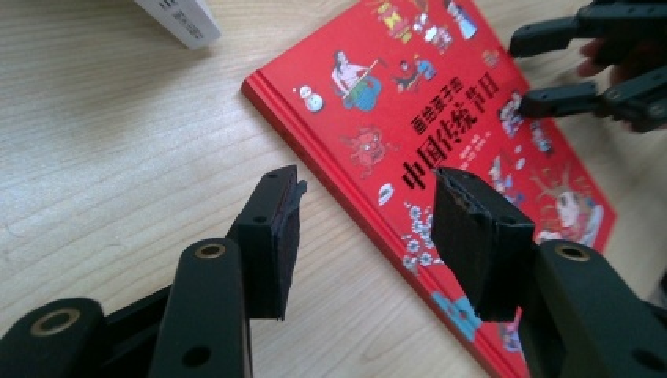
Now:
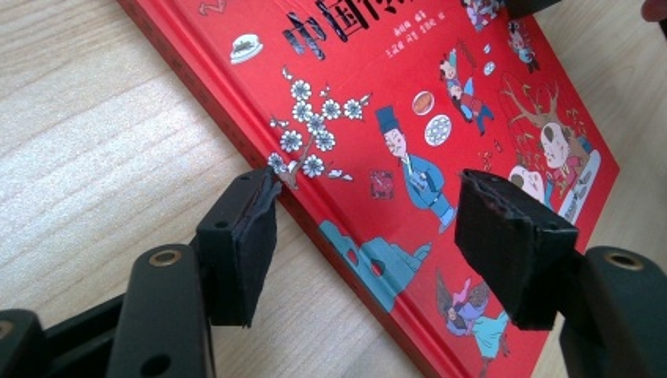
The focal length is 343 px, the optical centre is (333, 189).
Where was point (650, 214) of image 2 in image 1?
[664, 211]
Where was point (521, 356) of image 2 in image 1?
hidden
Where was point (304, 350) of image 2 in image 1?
hidden
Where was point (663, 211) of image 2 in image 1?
out of view
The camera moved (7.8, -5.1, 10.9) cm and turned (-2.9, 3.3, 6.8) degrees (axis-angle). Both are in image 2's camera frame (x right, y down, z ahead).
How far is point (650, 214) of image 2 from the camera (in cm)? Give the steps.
In image 1: (664, 211)
Lens distortion: small
With the camera's turn undone = (664, 211) rotated by (2.9, -3.3, -6.8) degrees = (627, 157)
Shift in y = 157 − 214 = -57 px
Pixels from centre = 157 − 189 = -32 px
Depth = (focal length × move down − pixels from centre × move ahead) ÷ shift = (343 × (-5.1) − (-32) × 10.9) ÷ (-57) = (-1749.3 − (-348.8)) ÷ (-57) = -1400.5 ÷ (-57) = 24.6 cm
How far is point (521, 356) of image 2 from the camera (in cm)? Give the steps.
In image 1: hidden, so can't triangulate
Depth by eye ≈ 12.3 cm
